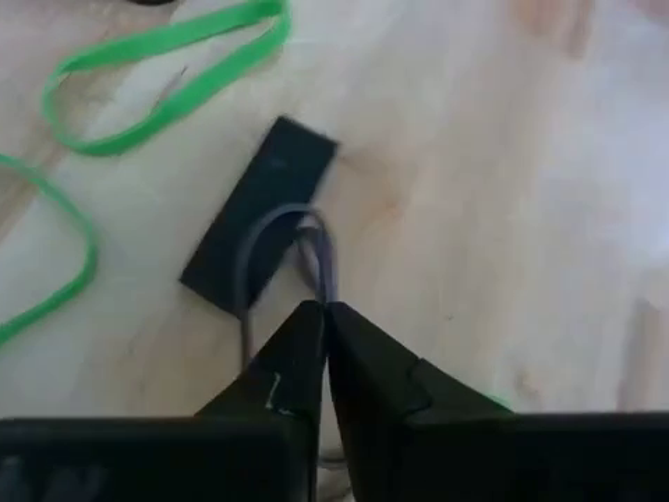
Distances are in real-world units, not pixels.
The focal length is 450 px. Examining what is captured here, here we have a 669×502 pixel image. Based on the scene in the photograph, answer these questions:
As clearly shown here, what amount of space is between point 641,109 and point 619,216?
0.172ft

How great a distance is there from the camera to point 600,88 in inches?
7.40

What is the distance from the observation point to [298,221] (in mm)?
119

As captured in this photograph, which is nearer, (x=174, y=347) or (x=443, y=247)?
(x=174, y=347)

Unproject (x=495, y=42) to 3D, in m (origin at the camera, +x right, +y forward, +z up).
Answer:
(0.059, 0.174, 0.078)

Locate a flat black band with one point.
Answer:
(258, 209)

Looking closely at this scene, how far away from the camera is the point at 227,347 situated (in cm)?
11.4

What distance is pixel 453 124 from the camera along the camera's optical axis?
0.158 metres

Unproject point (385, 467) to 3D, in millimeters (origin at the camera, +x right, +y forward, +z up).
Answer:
(7, 66, -31)

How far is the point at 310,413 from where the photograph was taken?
0.060 metres

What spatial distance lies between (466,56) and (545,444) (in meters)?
0.158

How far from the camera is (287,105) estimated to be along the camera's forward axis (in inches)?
5.39

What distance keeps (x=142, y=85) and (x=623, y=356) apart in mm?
173

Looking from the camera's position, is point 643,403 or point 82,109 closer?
point 82,109

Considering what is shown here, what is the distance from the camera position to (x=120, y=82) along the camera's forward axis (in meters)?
0.120

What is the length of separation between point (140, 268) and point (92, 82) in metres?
0.054

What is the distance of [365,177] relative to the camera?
140 mm

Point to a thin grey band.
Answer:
[290, 244]
